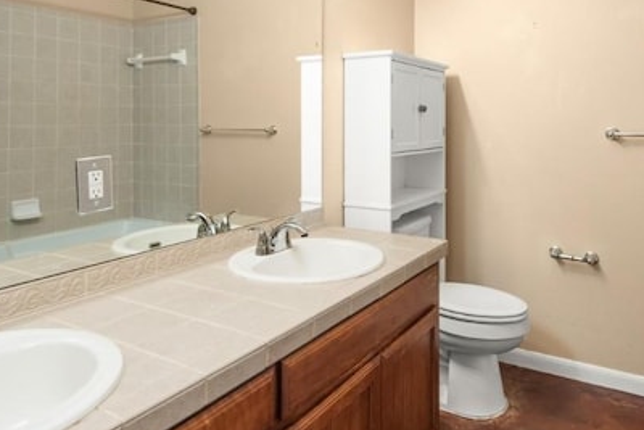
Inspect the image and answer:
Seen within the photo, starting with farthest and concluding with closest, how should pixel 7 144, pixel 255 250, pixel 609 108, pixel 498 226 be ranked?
pixel 498 226, pixel 609 108, pixel 255 250, pixel 7 144

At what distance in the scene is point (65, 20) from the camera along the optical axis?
4.10 ft

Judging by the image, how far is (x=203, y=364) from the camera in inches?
35.8

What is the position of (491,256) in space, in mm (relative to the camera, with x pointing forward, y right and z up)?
(2456, 867, -212)

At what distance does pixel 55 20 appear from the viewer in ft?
4.03

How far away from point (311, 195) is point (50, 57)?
1.05 m

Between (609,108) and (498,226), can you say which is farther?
(498,226)

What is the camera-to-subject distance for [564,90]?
213cm

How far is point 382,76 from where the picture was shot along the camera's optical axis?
6.43ft

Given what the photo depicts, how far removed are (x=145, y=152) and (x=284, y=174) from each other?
59 centimetres

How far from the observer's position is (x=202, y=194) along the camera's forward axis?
1.62 meters

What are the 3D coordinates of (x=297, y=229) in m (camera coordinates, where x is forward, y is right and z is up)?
(1.64, -0.07, -0.04)

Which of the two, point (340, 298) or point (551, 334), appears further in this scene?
point (551, 334)

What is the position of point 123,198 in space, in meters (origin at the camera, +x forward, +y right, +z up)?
(1.42, -0.52, 0.05)

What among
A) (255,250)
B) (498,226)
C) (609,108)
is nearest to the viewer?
(255,250)

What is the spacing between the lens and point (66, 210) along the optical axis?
130 centimetres

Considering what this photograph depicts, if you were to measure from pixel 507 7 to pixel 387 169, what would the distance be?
3.47 ft

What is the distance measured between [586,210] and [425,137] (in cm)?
82

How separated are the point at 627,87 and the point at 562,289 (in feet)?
3.19

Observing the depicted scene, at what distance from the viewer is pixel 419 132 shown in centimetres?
216

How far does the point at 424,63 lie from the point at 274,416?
1628 millimetres

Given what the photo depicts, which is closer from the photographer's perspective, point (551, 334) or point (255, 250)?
point (255, 250)

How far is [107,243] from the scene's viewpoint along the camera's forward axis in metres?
1.37
